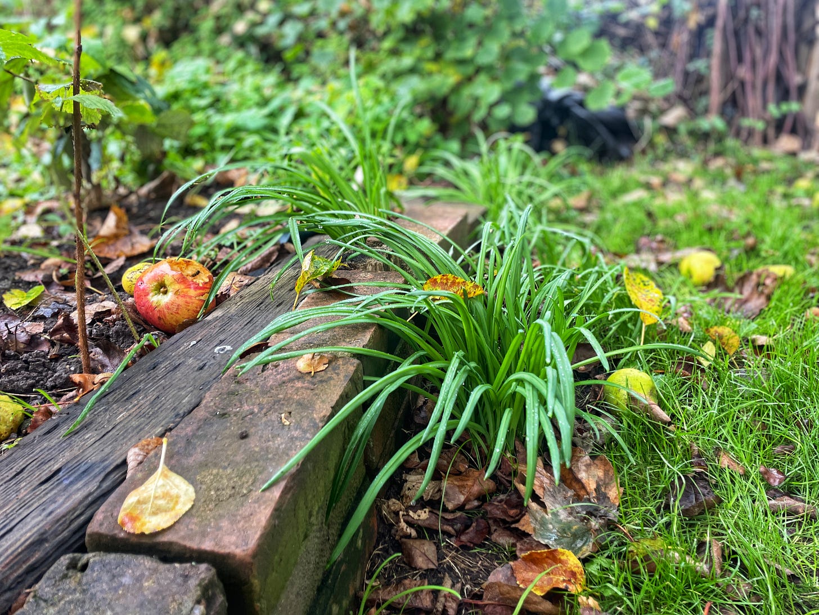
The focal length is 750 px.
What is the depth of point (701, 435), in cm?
60.5
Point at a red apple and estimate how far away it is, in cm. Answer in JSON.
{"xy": [172, 293], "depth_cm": 64.2}
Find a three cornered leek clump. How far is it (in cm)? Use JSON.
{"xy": [456, 346], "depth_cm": 59.7}
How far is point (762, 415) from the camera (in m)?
0.622
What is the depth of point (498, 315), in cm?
59.6
